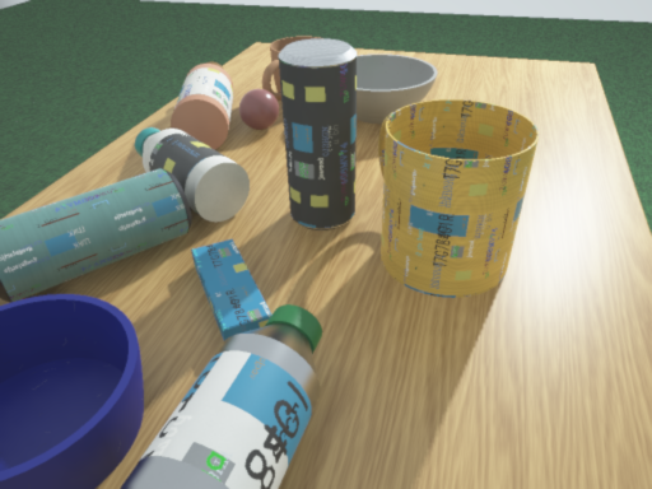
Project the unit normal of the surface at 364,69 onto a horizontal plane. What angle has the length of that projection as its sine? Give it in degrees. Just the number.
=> 63
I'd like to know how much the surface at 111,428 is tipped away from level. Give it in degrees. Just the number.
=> 83
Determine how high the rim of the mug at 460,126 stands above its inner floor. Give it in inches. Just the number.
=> 3.7
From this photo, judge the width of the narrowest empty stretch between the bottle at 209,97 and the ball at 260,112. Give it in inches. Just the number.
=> 0.3
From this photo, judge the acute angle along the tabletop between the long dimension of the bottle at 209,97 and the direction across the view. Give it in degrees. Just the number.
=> 85
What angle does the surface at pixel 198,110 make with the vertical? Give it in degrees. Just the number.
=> 0
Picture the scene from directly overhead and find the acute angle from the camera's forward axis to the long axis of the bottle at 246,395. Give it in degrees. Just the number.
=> 22
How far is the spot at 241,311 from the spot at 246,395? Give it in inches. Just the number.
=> 4.0
